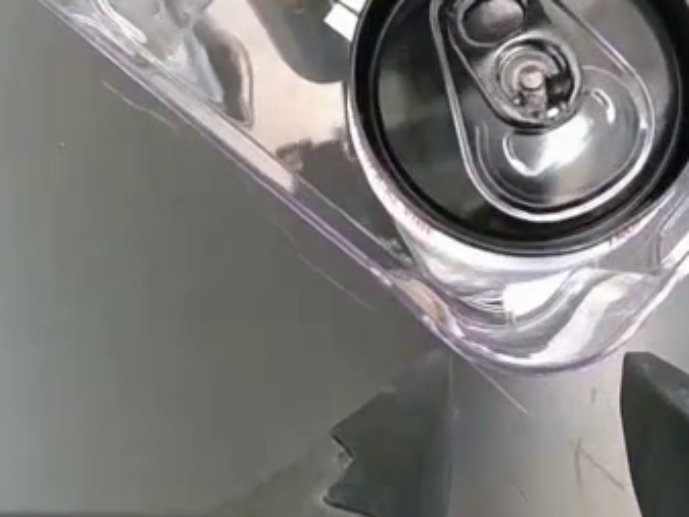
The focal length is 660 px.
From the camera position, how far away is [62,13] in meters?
0.29

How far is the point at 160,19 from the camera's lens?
28.7cm

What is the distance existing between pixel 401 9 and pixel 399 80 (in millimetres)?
11

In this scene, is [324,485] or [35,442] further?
[35,442]

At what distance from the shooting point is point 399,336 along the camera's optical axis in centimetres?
25.6

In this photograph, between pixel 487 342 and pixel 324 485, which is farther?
pixel 487 342

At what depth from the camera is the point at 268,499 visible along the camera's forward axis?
2.49 inches

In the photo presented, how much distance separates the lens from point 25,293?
0.28m

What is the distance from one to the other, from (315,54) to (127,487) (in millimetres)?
184

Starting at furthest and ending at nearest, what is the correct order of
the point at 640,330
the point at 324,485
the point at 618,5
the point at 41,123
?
the point at 41,123 → the point at 640,330 → the point at 618,5 → the point at 324,485

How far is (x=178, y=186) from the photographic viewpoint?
278 millimetres

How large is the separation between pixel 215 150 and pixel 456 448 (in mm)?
151

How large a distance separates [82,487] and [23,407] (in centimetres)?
3.9

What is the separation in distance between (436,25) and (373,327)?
0.17m

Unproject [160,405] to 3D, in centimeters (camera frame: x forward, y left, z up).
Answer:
(27.0, 6.8, -5.7)

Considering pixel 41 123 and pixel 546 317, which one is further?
pixel 41 123

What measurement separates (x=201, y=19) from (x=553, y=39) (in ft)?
0.71

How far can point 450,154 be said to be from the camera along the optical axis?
0.10 meters

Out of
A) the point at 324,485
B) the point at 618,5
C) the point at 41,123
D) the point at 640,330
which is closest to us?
the point at 324,485

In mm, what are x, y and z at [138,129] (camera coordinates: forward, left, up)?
(284, 80, 51)

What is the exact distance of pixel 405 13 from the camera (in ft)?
0.33

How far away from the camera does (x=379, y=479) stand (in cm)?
6.5

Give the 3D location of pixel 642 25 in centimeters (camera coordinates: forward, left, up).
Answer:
(9.5, -4.6, 3.6)
